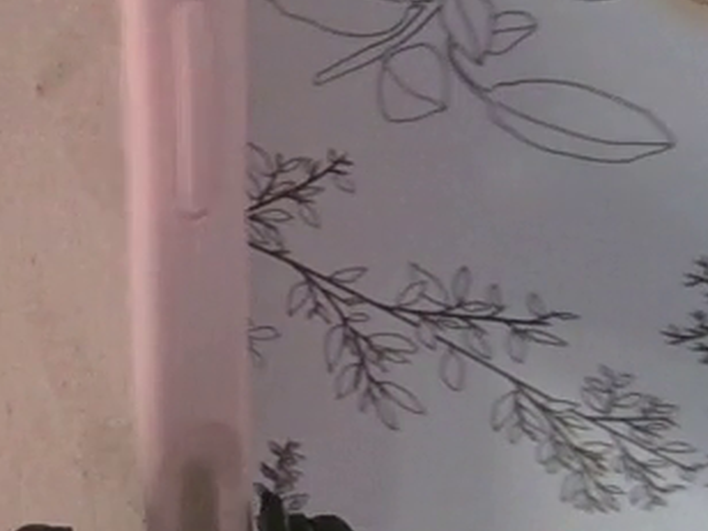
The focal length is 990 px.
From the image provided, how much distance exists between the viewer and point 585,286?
0.12 m

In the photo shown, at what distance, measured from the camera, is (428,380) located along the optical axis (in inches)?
5.17

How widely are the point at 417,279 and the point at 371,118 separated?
0.02 metres

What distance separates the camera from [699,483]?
12.8 cm

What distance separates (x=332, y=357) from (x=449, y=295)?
1.8 centimetres

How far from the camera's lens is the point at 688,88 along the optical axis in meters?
0.12

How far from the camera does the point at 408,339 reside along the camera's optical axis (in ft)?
0.43

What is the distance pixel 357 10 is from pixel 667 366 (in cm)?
5.6

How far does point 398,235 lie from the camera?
0.13 metres

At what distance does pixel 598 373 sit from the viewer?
0.13 m

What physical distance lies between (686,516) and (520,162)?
0.155ft

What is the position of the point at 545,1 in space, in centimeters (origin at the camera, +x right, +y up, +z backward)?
(2.1, 3.0, -11.6)

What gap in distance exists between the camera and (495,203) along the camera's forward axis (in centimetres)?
12.4

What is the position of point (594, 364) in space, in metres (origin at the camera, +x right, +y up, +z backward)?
(0.028, -0.012, -0.126)
